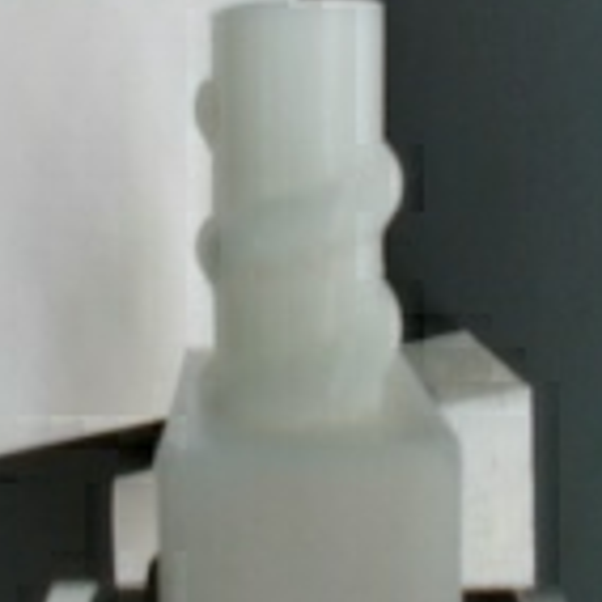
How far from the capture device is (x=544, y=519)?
0.179 m

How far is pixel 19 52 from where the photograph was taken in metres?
0.145

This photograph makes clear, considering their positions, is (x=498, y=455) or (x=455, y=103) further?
(x=455, y=103)

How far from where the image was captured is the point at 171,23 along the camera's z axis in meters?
0.149

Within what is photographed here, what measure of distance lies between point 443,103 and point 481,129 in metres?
0.010

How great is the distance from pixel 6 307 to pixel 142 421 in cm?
3.4

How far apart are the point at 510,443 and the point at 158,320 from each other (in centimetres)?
7.9

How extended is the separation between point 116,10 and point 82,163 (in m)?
0.021

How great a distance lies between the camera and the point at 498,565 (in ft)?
0.467

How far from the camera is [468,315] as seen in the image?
0.554ft

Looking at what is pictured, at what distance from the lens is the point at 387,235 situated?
16.3 cm

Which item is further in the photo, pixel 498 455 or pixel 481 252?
pixel 481 252

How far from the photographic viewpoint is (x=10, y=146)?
0.480 ft

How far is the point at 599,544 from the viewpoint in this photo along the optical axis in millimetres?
182

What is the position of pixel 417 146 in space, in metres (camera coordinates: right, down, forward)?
(0.028, -0.021, 0.162)

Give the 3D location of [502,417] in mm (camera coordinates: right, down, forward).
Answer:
(41, 13, 139)

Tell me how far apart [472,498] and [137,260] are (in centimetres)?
7.9

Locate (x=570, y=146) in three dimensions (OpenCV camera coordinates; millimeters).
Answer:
(66, -21, 169)

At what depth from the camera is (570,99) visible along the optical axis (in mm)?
168
